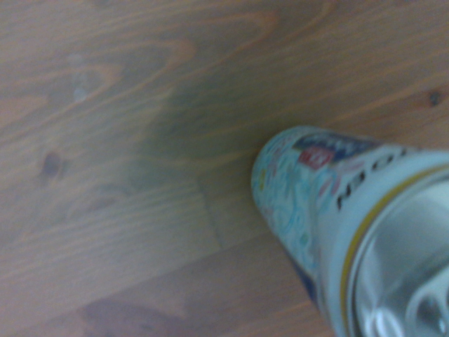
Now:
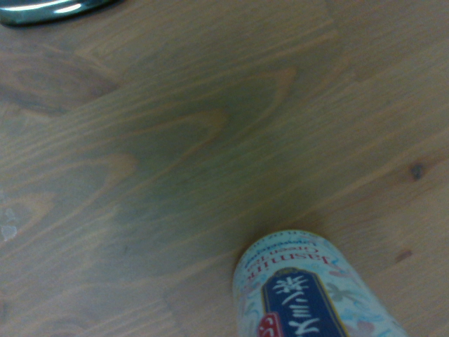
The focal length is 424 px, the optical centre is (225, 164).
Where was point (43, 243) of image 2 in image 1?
[105, 111]
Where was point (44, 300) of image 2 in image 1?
[99, 162]
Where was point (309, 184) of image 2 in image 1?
[340, 95]
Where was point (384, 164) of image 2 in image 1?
[407, 87]
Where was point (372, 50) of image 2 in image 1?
out of view
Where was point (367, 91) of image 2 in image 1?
[401, 18]
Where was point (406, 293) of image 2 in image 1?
hidden
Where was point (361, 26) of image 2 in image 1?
out of view
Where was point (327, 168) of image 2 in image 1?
[357, 83]
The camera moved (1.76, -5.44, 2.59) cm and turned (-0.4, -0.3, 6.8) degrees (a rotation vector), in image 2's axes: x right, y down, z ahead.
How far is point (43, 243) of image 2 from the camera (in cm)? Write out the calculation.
In image 1: (105, 111)
Lens distortion: small
With the camera's turn undone = (105, 111) rotated by (0.4, 0.3, -6.8) degrees = (102, 123)
Disparity in y = 123 − 243 = -120 px
Pixels from centre = 123 − 164 = -41 px
Depth = (focal length × move down − pixels from centre × move ahead) ÷ disparity = (424 × (-5.44) − (-41) × 2.59) ÷ (-120) = (-2306.56 − (-106.19)) ÷ (-120) = -2200.37 ÷ (-120) = 18.3 cm
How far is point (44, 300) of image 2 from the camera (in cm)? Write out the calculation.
In image 1: (99, 162)
Lens distortion: small
With the camera's turn undone = (99, 162) rotated by (0.4, 0.3, -6.8) degrees = (102, 174)
Disparity in y = 174 − 300 = -126 px
Pixels from centre = 174 − 164 = 10 px
Depth = (focal length × move down − pixels from centre × move ahead) ÷ disparity = (424 × (-5.44) − 10 × 2.59) ÷ (-126) = (-2306.56 − 25.9) ÷ (-126) = -2332.46 ÷ (-126) = 18.5 cm
